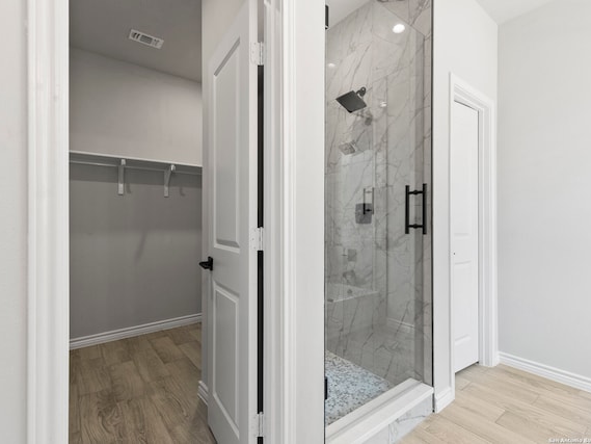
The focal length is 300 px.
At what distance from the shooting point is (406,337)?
6.76 feet

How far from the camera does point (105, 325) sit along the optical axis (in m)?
3.01

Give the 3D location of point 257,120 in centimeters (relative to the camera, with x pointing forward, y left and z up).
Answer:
(129, 16, 43)

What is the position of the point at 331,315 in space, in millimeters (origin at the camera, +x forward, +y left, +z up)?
(2113, -259, -659)

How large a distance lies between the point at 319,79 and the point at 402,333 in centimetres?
173

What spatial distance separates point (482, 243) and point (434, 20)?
1.72 metres

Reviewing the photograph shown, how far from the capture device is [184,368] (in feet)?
8.13

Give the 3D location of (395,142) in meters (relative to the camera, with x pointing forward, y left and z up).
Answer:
(2.17, -0.73, 0.57)

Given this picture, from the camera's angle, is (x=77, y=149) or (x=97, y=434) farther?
(x=77, y=149)

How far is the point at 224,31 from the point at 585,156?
2564 mm

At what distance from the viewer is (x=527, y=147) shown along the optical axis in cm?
236

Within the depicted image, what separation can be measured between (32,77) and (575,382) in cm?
331

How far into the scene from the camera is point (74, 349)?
2.82 metres

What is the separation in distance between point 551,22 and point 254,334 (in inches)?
121

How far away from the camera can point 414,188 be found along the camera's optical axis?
6.63 ft

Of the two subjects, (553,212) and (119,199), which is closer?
(553,212)

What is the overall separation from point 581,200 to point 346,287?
1799 millimetres

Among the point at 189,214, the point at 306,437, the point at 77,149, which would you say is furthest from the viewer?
the point at 189,214

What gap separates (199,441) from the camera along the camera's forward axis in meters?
1.66

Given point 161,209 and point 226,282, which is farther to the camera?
point 161,209

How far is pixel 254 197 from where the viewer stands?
127cm

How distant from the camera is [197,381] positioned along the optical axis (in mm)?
2284

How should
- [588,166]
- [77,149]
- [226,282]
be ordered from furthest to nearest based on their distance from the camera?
1. [77,149]
2. [588,166]
3. [226,282]
